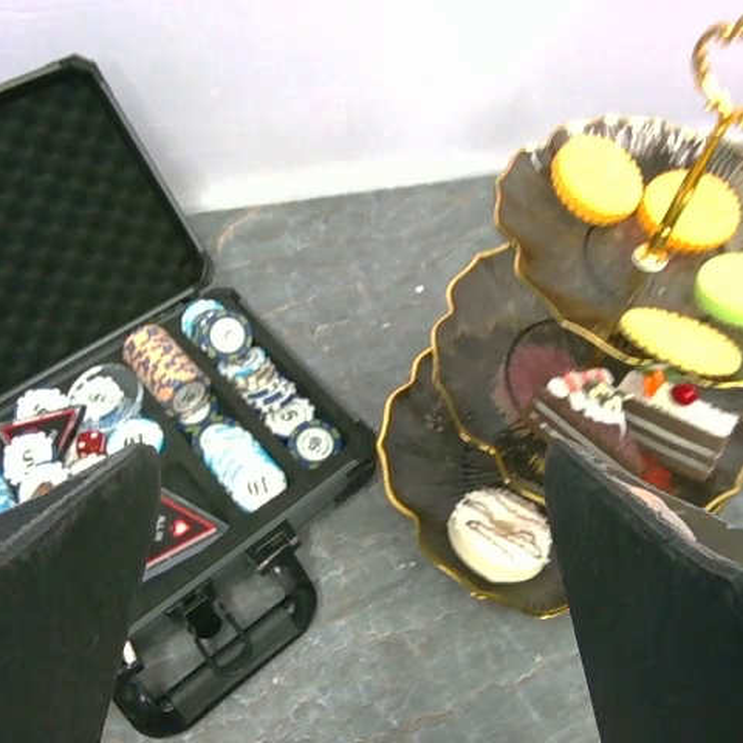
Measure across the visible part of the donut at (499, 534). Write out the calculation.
Real size ≈ 6.9 cm
Edge pixels: (462, 497), (539, 573)
Size in pixels = √((539 - 462)² + (573 - 497)²) = 108 px
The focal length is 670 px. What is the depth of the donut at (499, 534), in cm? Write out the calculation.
Distance = focal length × real size / size in pixels = 670 × 6.9 / 108 = 42.8 cm
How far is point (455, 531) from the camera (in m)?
0.449
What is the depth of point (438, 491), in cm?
47.8
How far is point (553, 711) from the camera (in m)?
0.422
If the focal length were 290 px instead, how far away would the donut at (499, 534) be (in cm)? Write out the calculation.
Distance = focal length × real size / size in pixels = 290 × 6.9 / 108 = 18.5 cm
